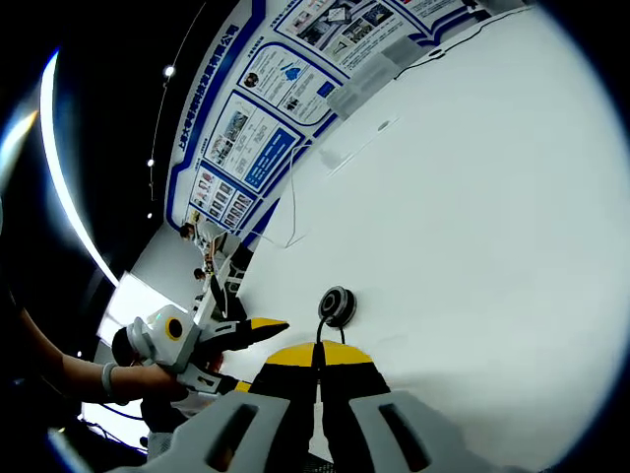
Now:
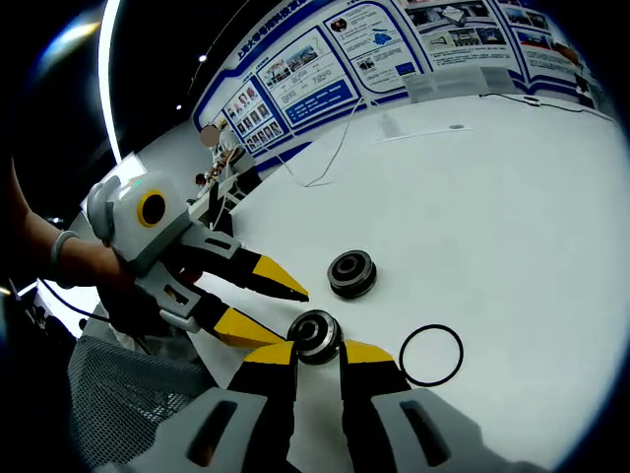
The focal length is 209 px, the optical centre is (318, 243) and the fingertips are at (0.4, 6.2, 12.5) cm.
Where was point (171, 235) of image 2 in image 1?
[192, 340]
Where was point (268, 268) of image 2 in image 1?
[259, 322]
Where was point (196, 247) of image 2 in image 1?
[212, 338]
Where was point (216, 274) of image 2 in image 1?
[231, 350]
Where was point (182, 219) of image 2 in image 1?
[195, 328]
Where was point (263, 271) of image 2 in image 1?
[257, 325]
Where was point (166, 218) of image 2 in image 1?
[185, 330]
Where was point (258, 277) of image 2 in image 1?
[256, 330]
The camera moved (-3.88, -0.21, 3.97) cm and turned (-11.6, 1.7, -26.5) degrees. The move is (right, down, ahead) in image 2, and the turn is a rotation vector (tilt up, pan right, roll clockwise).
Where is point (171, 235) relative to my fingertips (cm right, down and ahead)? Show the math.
In image 1: (192, 340)
Lens distortion: too large to triangulate
Estimated depth ≈ 14.5 cm
Right of the camera ≈ -12.5 cm
Down from the camera ≈ -0.7 cm
Offset = (right, down, depth) - fingertips = (-12.5, -0.7, 14.5) - (0.4, 6.2, 12.5) = (-12.9, -6.9, 2.0) cm
If I closed now, would that point be between the fingertips? no
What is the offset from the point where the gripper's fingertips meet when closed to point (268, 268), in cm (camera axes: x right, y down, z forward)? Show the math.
In image 1: (259, 322)
Lens distortion: too large to triangulate
Estimated depth ≈ 15.4 cm
Right of the camera = (x - centre x) * depth / focal length = (268 - 318) * 15.4 / 209 = -3.7 cm
Down from the camera = (y - centre y) * depth / focal length = (268 - 243) * 15.4 / 209 = 1.8 cm
Offset = (right, down, depth) - fingertips = (-3.7, 1.8, 15.4) - (0.4, 6.2, 12.5) = (-4.1, -4.4, 2.9) cm
If I closed now, would that point be between the fingertips? no
